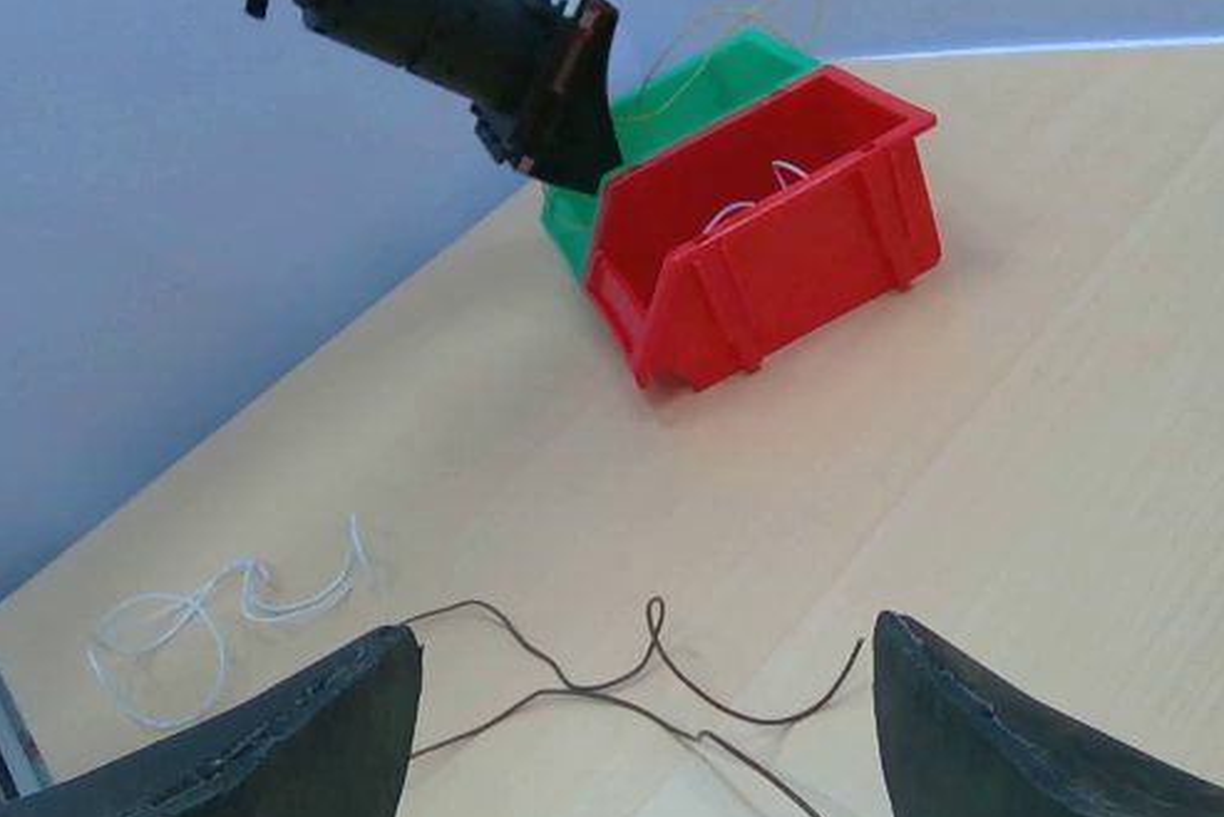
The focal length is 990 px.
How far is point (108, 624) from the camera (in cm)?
56.3
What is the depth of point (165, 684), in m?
0.497
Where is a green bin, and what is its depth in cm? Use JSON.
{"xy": [748, 65], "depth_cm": 62.4}
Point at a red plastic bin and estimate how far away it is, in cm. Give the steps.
Pixel: (698, 301)
Opposite edges: (604, 316), (915, 150)
Apparent size = sqrt((915 - 604)^2 + (316 - 150)^2) = 353 px
Real size: about 18.0 cm
Depth = focal length * real size / apparent size = 990 * 18.0 / 353 = 50.5 cm
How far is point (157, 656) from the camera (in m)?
0.517
